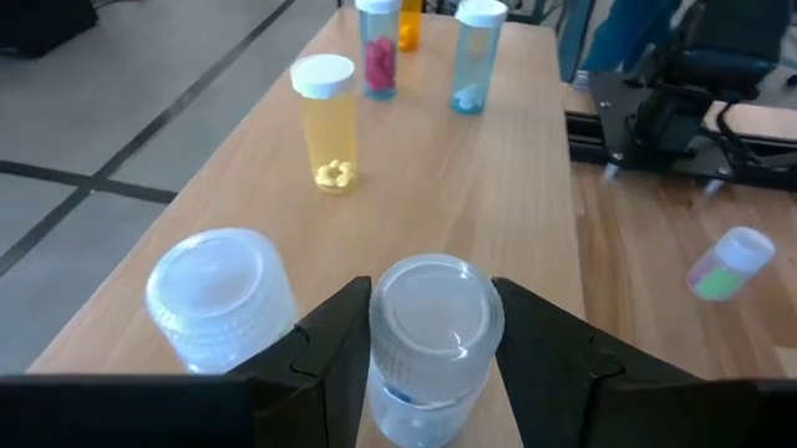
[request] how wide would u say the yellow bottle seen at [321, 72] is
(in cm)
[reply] Around 2.3 centimetres.
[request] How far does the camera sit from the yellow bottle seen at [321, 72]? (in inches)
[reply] Around 6.6 inches.
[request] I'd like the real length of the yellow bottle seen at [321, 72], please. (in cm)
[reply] Around 5.9 centimetres.
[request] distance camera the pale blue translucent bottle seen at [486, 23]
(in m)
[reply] Around 0.221 metres.
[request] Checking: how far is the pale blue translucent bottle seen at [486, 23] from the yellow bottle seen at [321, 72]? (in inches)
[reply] Around 4.2 inches.
